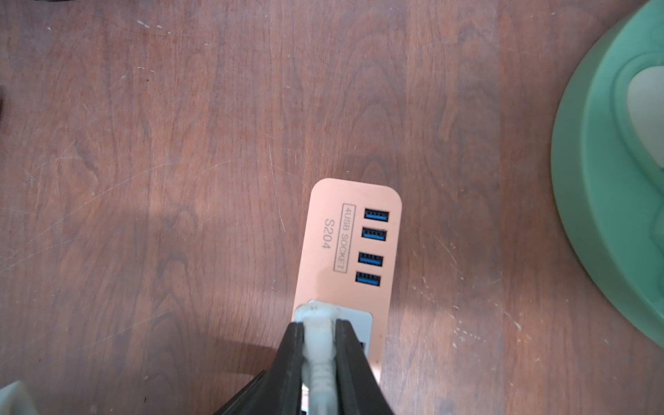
camera to pixel column 122, row 149 longer than camera to pixel column 268, row 344? Yes
Say whether the small peach-orange rectangular power strip at column 334, row 250 is located less than 30 centimetres from the camera that shot this. Yes
Of pixel column 526, row 230 and pixel column 238, row 19, which one is farther from the camera? That would be pixel column 238, row 19.
distance camera pixel column 420, row 103 About 16.0 centimetres.
What's the camera's distance to pixel column 175, row 287? I'd estimate 16.8 centimetres.
